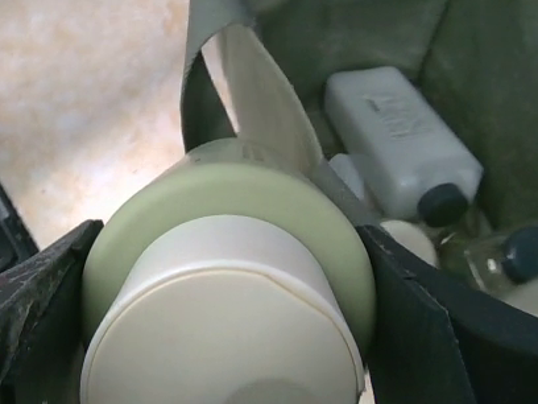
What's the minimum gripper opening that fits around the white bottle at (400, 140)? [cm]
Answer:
8.3 centimeters.
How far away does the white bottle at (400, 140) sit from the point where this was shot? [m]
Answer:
0.418 meters.
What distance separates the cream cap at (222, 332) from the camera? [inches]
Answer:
3.5 inches.
